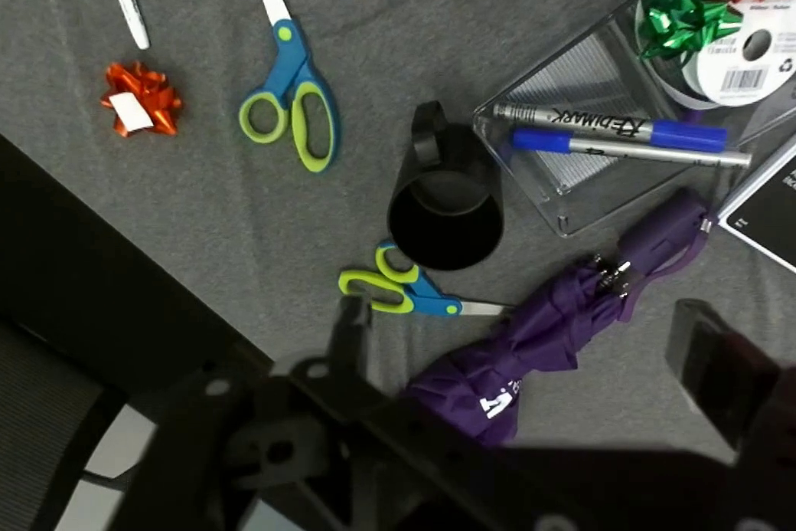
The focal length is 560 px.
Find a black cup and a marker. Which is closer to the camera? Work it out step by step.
Black cup: at (446, 202), depth ~ 46.1 cm
Marker: at (660, 133), depth ~ 38.0 cm
Depths: 38.0 < 46.1
Answer: marker
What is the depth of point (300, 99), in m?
0.45
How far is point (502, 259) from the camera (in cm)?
52.6
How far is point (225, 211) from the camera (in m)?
0.53
